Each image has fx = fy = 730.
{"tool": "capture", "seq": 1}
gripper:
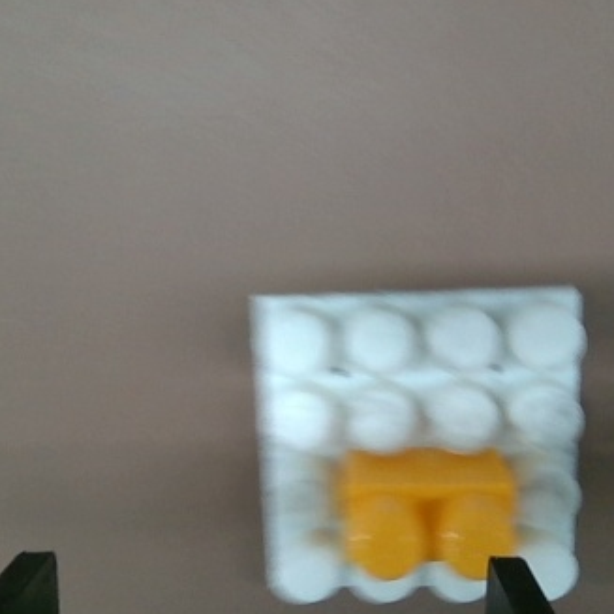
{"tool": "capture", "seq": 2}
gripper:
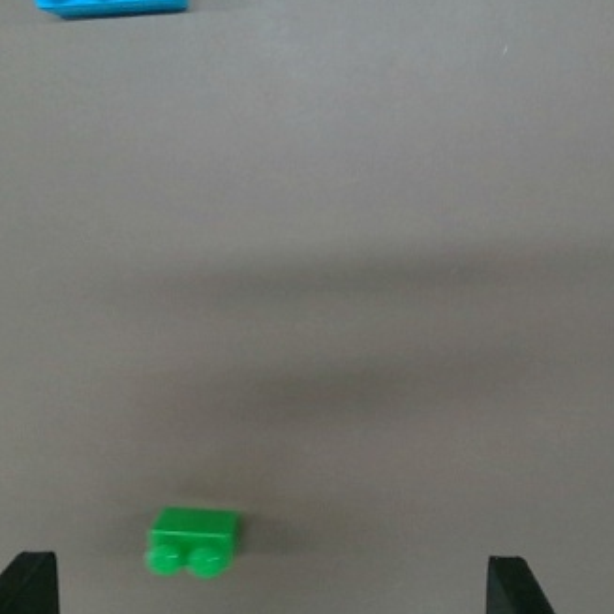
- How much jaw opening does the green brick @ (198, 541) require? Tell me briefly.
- 0.070 metres or so.
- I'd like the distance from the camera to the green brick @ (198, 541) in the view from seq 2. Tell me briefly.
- 0.567 metres, roughly.
